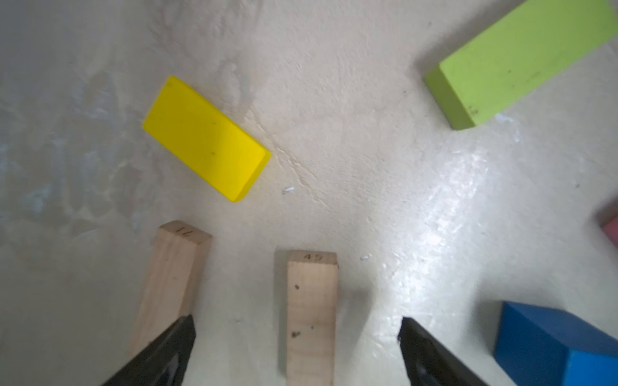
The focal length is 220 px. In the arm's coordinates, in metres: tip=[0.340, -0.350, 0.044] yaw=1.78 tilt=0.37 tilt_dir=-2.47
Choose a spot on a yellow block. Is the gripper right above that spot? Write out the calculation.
Yellow block: pixel (205, 138)
Spot straight below the gripper: (299, 291)
Gap right in the picture: about -0.046 m
Gap up in the picture: about 0.070 m
Picture right, in the arm's axes = (cos(yaw), sin(yaw)) = (cos(1.78), sin(1.78)) = (-0.208, 0.978)
Picture up, in the arm's axes = (-sin(yaw), cos(yaw)) = (-0.978, -0.208)
Move = gap right * picture right + gap up * picture up = -0.046 * (-0.208, 0.978) + 0.070 * (-0.978, -0.208) = (-0.059, -0.060) m
New position = tip + move = (0.340, -0.350) + (-0.059, -0.060) = (0.281, -0.410) m
Distance to move = sqrt((-0.059)^2 + (-0.060)^2) = 0.084 m
Lined up (within 0.02 m)? 0.084 >= 0.02, so no
